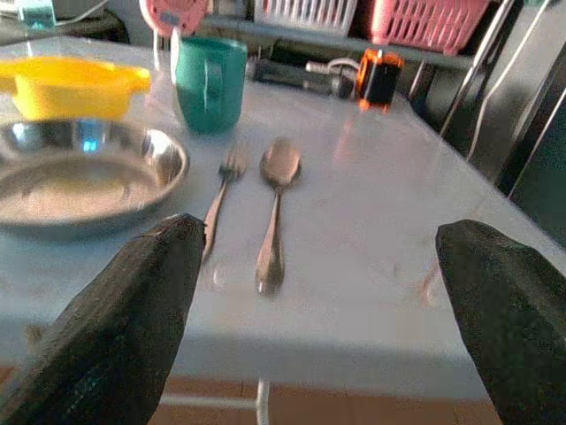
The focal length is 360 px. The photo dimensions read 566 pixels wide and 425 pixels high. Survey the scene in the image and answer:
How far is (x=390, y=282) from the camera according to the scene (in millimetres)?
246

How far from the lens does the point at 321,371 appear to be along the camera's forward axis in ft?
0.67

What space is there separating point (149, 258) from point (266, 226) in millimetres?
207

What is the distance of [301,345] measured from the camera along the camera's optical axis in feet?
0.64

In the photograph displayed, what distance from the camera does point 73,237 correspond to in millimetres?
227

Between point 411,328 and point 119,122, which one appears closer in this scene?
point 411,328

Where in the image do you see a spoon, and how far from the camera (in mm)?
(275, 208), 299 mm

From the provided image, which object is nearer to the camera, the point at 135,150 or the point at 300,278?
the point at 300,278

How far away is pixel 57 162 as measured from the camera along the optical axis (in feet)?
0.97

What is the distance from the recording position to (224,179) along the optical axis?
0.33 metres

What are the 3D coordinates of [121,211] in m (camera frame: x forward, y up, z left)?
(0.223, -0.002, 0.101)

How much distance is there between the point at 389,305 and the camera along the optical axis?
0.752 ft

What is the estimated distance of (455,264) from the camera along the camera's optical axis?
0.09m

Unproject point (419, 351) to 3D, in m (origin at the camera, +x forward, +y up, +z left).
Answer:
(0.202, -0.081, -0.076)

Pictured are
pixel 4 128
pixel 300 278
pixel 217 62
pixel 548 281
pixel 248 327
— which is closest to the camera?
pixel 548 281

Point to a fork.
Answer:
[217, 199]

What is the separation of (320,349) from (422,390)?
0.228ft

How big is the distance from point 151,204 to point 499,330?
0.22m

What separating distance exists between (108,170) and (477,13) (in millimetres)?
853
